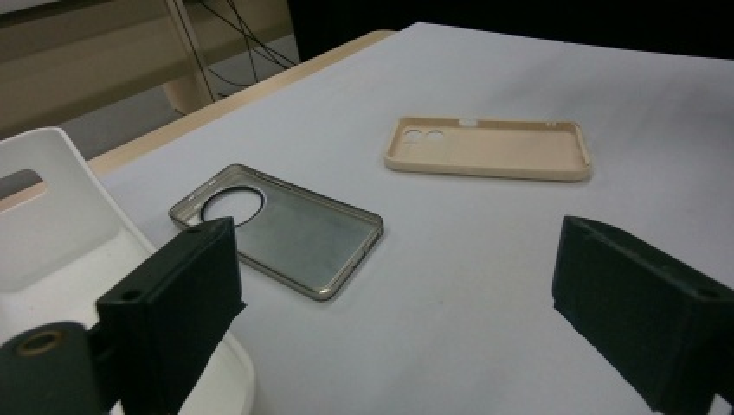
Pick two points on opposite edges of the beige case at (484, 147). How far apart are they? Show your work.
True size ≈ 16.9 cm
Opposite edges: (388, 145), (586, 151)
Size in the image = √((586 − 388)² + (151 − 145)²) = 198 px
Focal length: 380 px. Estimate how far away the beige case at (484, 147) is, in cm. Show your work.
Depth = focal length × true size / size in the image = 380 × 16.9 / 198 = 32.4 cm
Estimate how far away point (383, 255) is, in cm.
25.9
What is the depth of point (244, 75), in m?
2.251
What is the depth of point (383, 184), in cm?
32.0
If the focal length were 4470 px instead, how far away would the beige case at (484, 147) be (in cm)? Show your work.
Depth = focal length × true size / size in the image = 4470 × 16.9 / 198 = 381.5 cm
